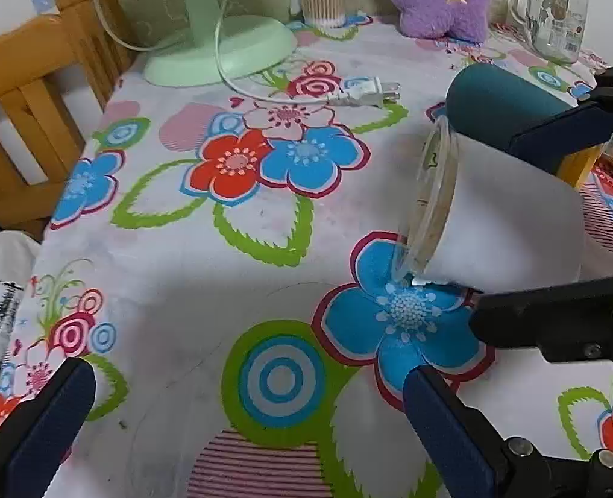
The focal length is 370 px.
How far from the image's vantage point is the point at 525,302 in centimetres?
8.4

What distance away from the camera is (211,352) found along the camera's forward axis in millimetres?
161

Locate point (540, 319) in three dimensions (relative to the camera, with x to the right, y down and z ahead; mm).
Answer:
(62, 17, 82)

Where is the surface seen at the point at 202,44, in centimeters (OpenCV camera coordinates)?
(-10.1, -21.7, 33.7)

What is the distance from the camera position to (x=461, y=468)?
0.075 meters

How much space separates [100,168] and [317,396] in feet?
0.771

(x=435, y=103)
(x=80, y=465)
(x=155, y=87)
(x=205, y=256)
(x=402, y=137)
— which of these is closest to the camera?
(x=80, y=465)

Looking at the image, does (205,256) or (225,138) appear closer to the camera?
(205,256)

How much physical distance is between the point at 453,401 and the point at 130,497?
0.431 feet

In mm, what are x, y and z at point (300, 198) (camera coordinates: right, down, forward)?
(-3, -30, 218)

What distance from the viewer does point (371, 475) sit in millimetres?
125

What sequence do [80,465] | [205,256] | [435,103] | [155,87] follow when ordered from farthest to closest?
[155,87] > [435,103] > [205,256] > [80,465]

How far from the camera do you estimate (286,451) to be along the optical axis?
0.133m

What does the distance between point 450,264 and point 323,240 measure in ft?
0.243

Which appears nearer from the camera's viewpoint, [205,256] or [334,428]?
[334,428]

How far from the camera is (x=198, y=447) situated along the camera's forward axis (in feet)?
0.437

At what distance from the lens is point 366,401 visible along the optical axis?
0.145 meters

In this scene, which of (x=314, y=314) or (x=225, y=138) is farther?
(x=225, y=138)

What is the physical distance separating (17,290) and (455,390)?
1.479ft

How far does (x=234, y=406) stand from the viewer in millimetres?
145

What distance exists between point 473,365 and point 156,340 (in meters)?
0.150

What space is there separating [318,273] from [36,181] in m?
0.636

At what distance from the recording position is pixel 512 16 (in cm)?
42.5
